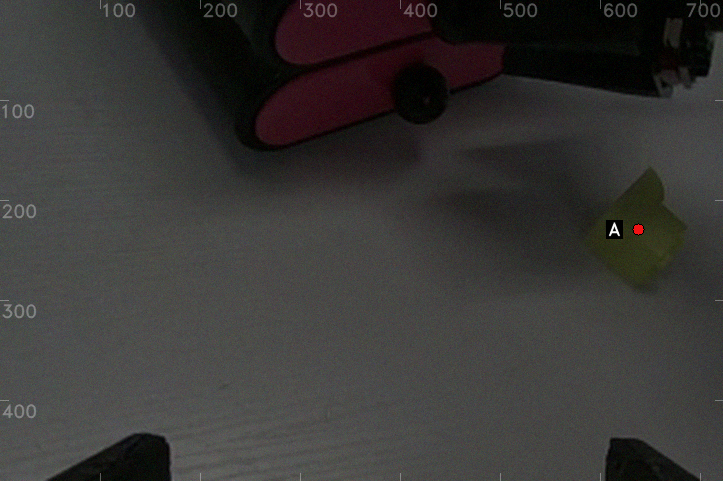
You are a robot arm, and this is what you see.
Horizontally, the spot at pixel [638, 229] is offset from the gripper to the right.
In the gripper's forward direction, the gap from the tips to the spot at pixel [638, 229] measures 269mm.
